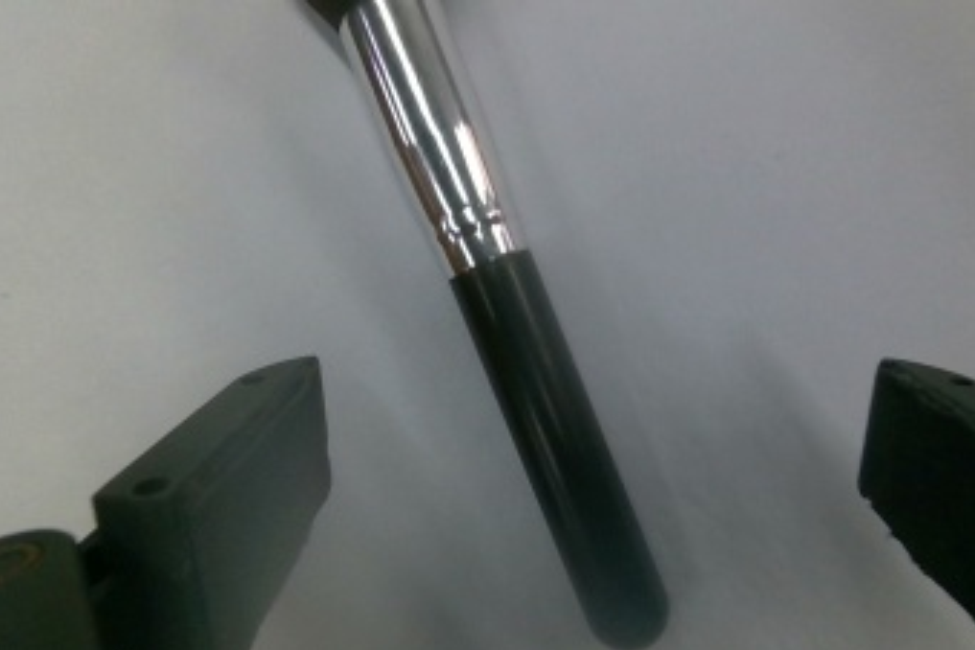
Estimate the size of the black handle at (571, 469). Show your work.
Physical size ≈ 8.0 cm
Edge pixels: (489, 263), (641, 645)
Apparent size = √((641 - 489)² + (645 - 263)²) = 411 px
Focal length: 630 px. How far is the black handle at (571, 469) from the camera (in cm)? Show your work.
Distance from the camera = focal length × physical size / apparent size = 630 × 8.0 / 411 = 12.3 cm
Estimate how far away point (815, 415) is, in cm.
12.7
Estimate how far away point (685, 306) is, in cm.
12.8
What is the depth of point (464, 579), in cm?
13.6
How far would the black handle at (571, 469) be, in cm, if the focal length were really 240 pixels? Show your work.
Distance from the camera = focal length × physical size / apparent size = 240 × 8.0 / 411 = 4.7 cm
